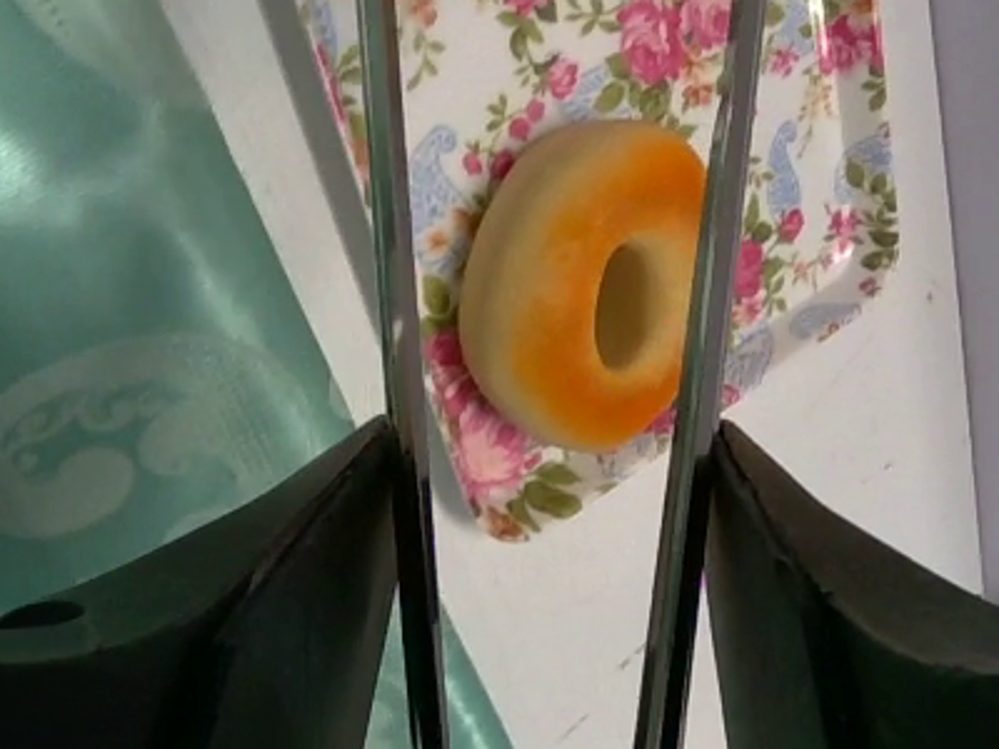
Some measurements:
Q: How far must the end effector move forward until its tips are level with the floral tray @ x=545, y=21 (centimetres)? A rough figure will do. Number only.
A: 16
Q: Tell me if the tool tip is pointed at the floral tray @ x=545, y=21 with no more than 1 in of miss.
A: no
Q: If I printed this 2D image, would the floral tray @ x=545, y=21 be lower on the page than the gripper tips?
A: no
